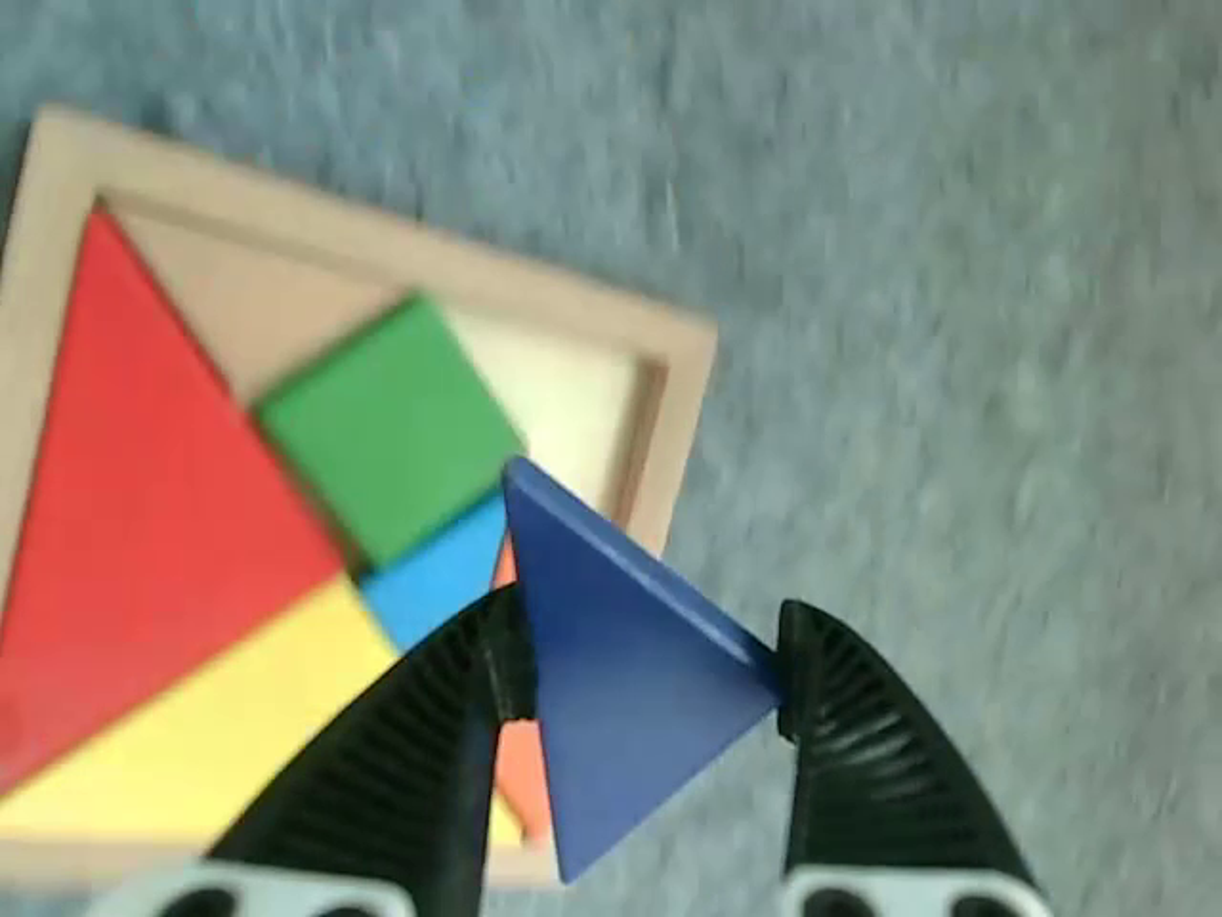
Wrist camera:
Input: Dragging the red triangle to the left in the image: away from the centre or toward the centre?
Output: away from the centre
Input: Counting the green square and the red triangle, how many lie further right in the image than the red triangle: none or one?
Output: one
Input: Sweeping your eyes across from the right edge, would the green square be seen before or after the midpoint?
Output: after
